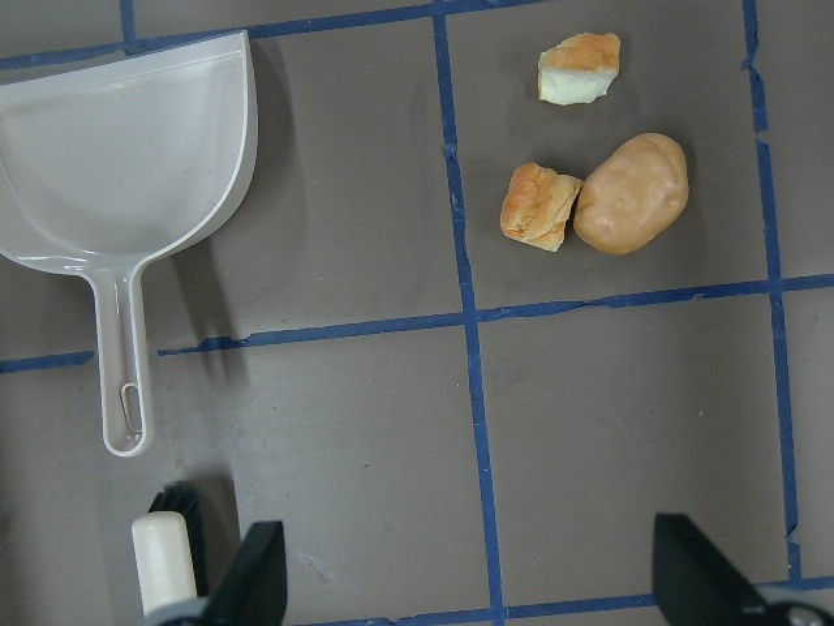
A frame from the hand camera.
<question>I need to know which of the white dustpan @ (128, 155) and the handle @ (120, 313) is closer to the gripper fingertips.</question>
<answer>the handle</answer>
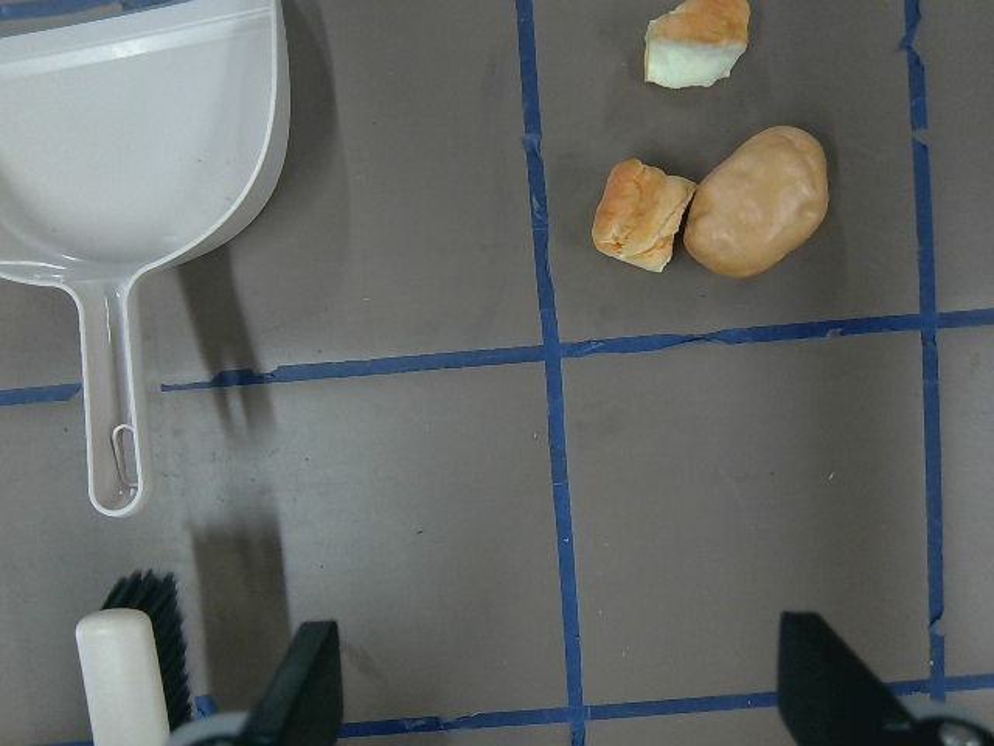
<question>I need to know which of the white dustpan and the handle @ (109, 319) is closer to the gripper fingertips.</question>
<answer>the handle</answer>
